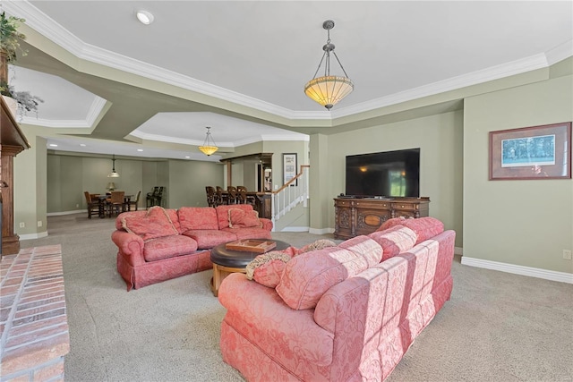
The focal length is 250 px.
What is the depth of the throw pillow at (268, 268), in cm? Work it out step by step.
Edge pixels: (247, 278), (288, 249)
Actual size ~ 29.7 cm
Size in the image = sqrt((288 - 247)**2 + (278 - 249)**2) = 50 px
Distance from the camera = focal length * actual size / size in the image = 250 * 29.7 / 50 = 148.5 cm
